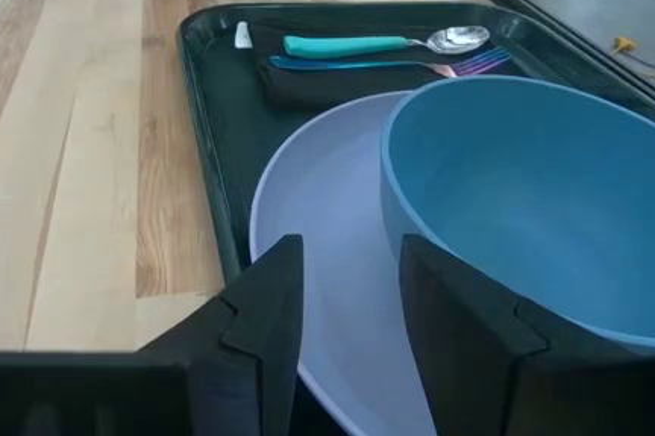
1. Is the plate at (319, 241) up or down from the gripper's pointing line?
down
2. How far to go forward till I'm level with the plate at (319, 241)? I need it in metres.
0.136
